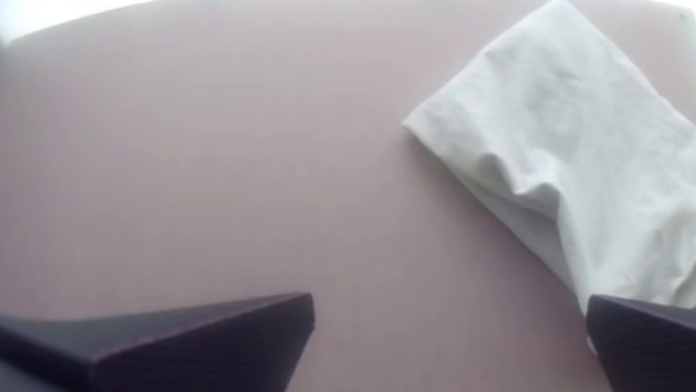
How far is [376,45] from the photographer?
44.1 centimetres

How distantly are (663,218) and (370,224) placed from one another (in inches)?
9.37

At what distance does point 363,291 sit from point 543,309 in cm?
14.8

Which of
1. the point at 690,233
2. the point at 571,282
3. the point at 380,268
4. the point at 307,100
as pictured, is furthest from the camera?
the point at 307,100

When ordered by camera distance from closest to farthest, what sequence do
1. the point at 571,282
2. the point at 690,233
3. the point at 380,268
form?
1. the point at 690,233
2. the point at 571,282
3. the point at 380,268

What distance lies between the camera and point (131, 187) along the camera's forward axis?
46.0 cm

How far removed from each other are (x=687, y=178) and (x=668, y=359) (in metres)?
0.287

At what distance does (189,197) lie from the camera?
0.434 meters

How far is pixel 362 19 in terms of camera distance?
0.458m

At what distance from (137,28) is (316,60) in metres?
0.316

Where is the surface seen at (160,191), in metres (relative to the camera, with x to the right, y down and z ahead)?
(-0.205, -0.004, 0.447)

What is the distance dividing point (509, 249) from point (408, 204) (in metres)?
0.094

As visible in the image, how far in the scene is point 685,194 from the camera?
25.6cm

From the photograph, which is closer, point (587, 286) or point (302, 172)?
point (587, 286)

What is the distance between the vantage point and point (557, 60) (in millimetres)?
329

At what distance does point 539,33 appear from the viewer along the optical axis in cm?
34.2

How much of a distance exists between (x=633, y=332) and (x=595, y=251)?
0.234 metres

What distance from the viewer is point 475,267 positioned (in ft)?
1.130

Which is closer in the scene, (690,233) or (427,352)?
(690,233)

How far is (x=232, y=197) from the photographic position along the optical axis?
0.421 metres

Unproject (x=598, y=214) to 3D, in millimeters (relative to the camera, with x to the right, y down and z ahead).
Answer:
(182, 14, 285)

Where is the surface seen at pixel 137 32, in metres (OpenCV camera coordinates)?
(-0.317, -0.226, 0.554)

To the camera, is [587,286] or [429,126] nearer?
[587,286]
